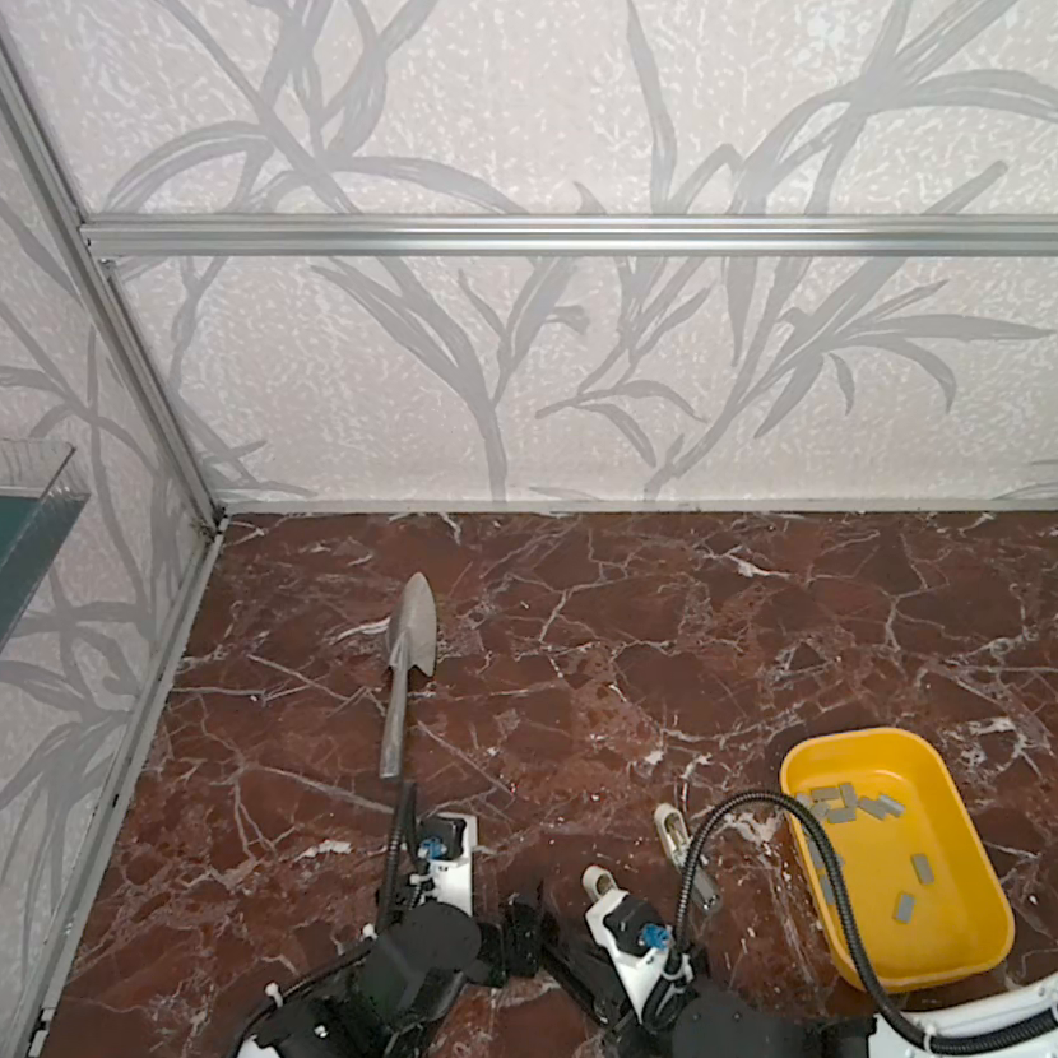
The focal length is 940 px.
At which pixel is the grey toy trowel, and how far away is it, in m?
(414, 649), 1.072 m
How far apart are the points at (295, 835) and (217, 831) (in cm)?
8.1
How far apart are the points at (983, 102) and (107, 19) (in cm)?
79.8
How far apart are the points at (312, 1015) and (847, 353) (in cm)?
88.1
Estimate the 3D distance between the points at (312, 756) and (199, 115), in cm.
64.3
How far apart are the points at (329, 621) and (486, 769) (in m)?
0.285
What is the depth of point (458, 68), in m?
0.861
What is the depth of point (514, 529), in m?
1.222
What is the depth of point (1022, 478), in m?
1.262
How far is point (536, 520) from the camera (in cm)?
123.0
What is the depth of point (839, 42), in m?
0.849
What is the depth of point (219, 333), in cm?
106.8
